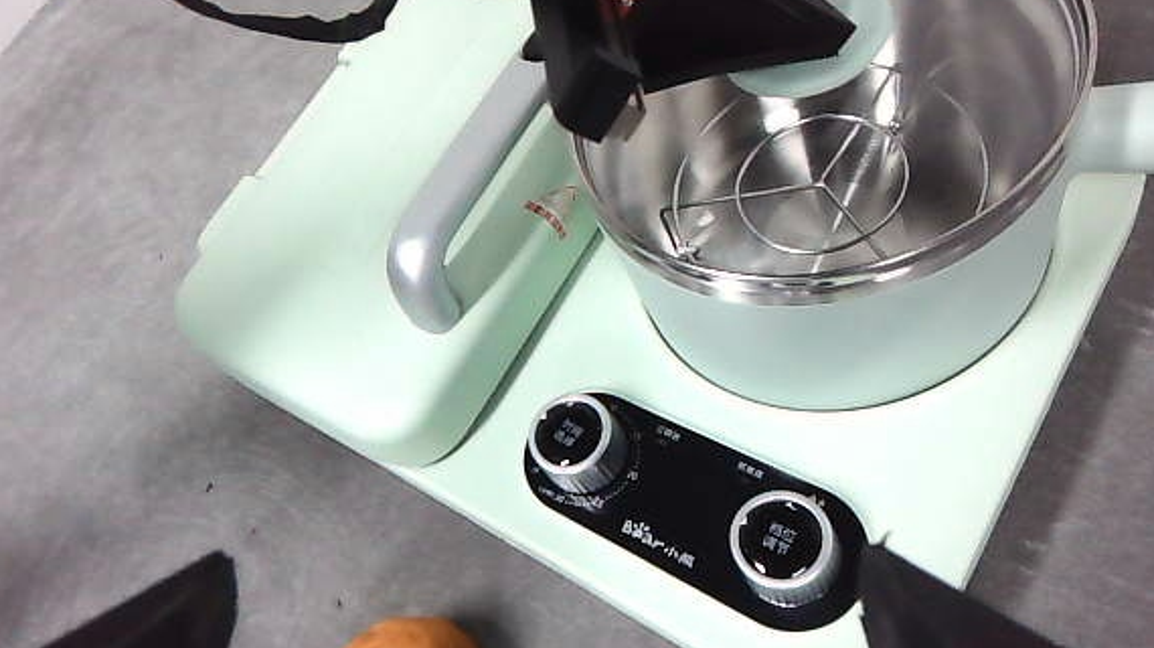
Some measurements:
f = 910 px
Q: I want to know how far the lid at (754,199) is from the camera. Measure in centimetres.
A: About 31.0cm.
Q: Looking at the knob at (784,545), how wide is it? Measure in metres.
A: Looks like 0.031m.
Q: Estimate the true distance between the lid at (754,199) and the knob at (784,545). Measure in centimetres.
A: Roughly 11.5cm.
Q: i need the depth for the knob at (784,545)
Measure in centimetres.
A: Around 29.3cm.
